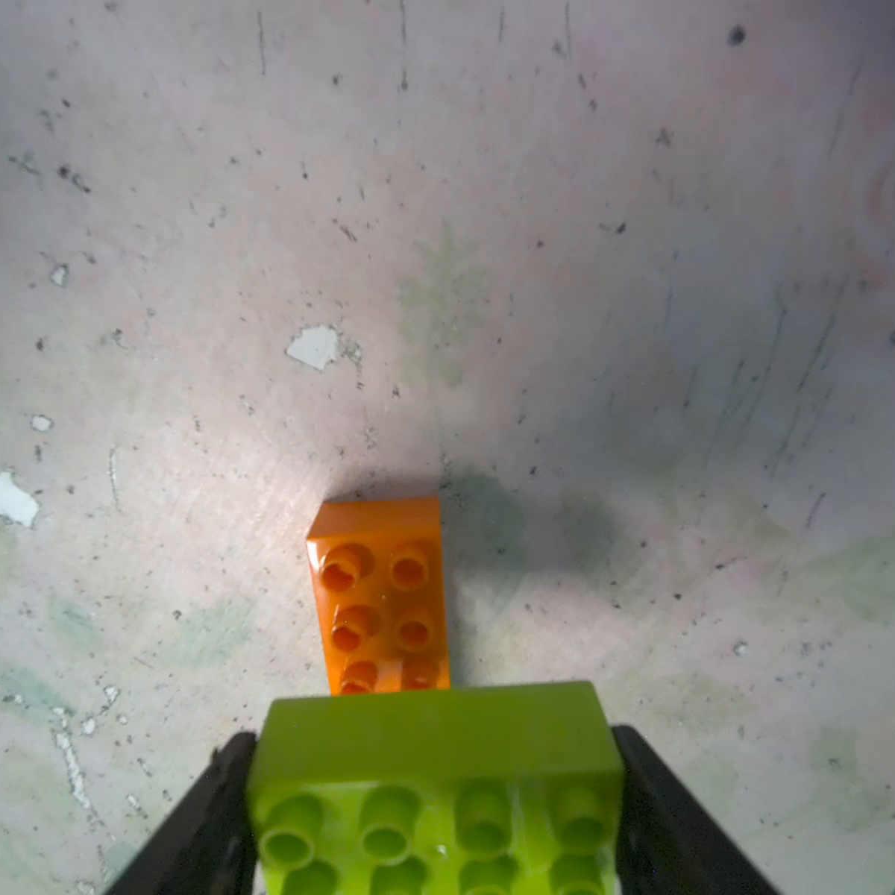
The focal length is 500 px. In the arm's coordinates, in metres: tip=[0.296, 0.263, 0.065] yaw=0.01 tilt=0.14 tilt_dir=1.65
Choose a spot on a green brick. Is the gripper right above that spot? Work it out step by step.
Green brick: at (422, 790)
Spot straight below the gripper: (424, 747)
Offset right in the image ≈ 0.000 m
Offset up in the image ≈ 0.015 m (as if seen from straight overhead; perspective puts the point's pixel below the landing spot)
Image right, in the arm's axes = (cos(yaw), sin(yaw)) = (cos(0.01), sin(0.01)) = (1.000, 0.010)
Image up, in the arm's axes = (-sin(yaw), cos(yaw)) = (-0.010, 1.000)
Move = offset right × image right + offset up × image up = 0.000 × (1.000, 0.010) + 0.015 × (-0.010, 1.000) = (0.000, 0.015) m
Goal = tip + move = (0.296, 0.263) + (0.000, 0.015) = (0.296, 0.278) m
Distance to move = √(0.000² + 0.015²) = 0.015 m
Lined up (within 0.02 m)? 0.015 < 0.02, so yes
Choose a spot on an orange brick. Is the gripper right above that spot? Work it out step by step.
Orange brick: at (372, 545)
Spot straight below the gripper: (424, 747)
Offset right in the image ≈ -0.011 m
Offset up in the image ≈ 0.030 m
Image right, in the arm's axes = (cos(yaw), sin(yaw)) = (cos(0.01), sin(0.01)) = (1.000, 0.010)
Image up, in the arm's axes = (-sin(yaw), cos(yaw)) = (-0.010, 1.000)
Move = offset right × image right + offset up × image up = -0.011 × (1.000, 0.010) + 0.030 × (-0.010, 1.000) = (-0.011, 0.030) m
Goal = tip + move = (0.296, 0.263) + (-0.011, 0.030) = (0.285, 0.293) m
Distance to move = √((-0.011)² + 0.030²) = 0.032 m
Lined up (within 0.02 m)? 0.032 ≥ 0.02, so no
